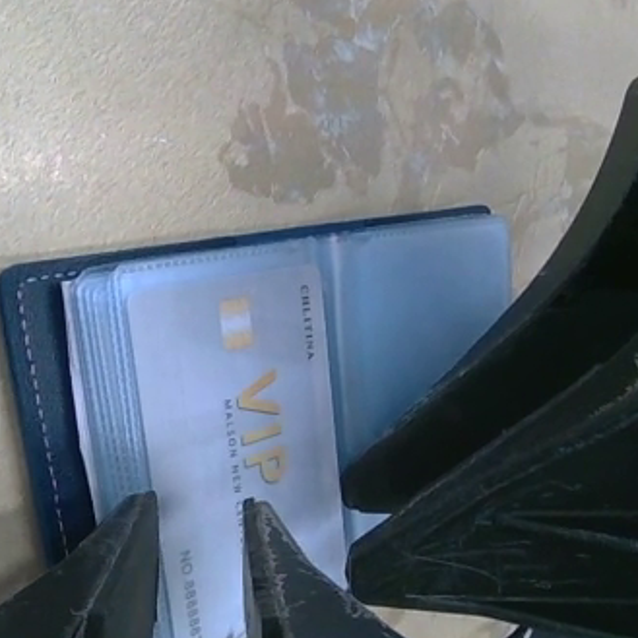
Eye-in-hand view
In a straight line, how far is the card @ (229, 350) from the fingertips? About 3.9 centimeters.
